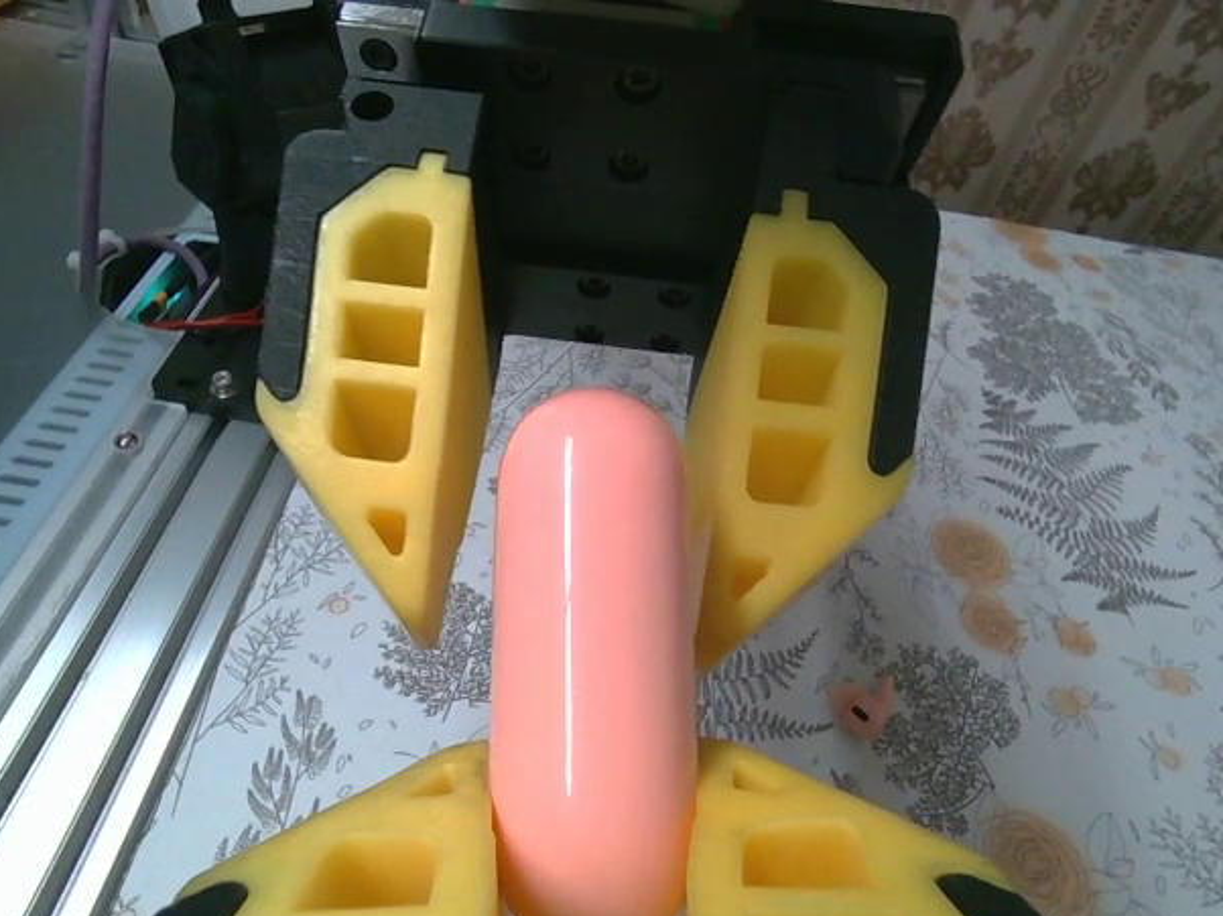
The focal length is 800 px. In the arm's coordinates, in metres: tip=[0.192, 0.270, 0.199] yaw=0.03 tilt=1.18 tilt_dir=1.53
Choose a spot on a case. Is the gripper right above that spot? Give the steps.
Case: at (594, 671)
Where the gripper would land: (588, 789)
Error right in the image ≈ -0.004 m
Error up in the image ≈ 0.001 m
Image right, in the arm's axes = (cos(yaw), sin(yaw)) = (cos(0.03), sin(0.03)) = (1.000, 0.030)
Image up, in the arm's axes = (-sin(yaw), cos(yaw)) = (-0.030, 1.000)
Move = error right × image right + error up × image up = -0.004 × (1.000, 0.030) + 0.001 × (-0.030, 1.000) = (-0.004, 0.001) m
New position = tip + move = (0.192, 0.270) + (-0.004, 0.001) = (0.188, 0.271) m
Length of the move = √((-0.004)² + 0.001²) = 0.004 m
Lined up (within 0.02 m)? 0.004 < 0.02, so yes
